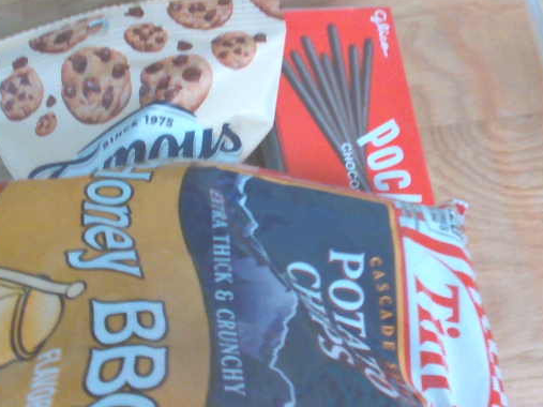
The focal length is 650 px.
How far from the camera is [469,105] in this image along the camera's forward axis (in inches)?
12.72

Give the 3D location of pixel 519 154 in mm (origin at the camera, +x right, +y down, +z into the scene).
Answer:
(124, -24, 325)

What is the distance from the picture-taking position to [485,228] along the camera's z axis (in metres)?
0.310

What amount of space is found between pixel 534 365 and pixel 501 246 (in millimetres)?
56

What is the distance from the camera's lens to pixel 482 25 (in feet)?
1.103

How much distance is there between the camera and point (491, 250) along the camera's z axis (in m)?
0.308

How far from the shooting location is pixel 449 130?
316 mm

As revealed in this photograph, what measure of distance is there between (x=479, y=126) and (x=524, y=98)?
0.033 meters

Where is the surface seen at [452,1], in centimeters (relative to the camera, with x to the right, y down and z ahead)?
(9.3, -10.4, 33.4)

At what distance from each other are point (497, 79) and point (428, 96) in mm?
42

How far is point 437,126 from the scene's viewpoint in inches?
12.41

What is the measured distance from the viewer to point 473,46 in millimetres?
332

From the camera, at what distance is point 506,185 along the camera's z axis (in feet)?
1.045

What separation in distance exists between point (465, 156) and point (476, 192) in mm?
18

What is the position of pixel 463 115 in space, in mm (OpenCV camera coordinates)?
(95, -44, 321)

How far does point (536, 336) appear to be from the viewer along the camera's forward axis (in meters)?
0.303
